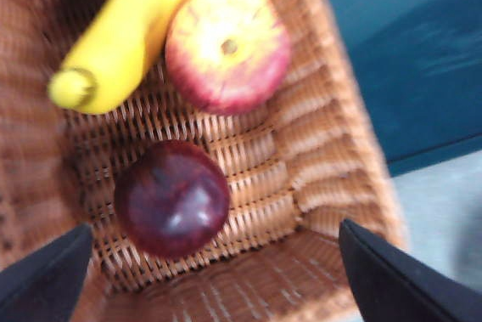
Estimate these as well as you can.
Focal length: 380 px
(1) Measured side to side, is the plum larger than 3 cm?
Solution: yes
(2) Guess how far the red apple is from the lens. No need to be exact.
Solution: Looks like 20 cm.
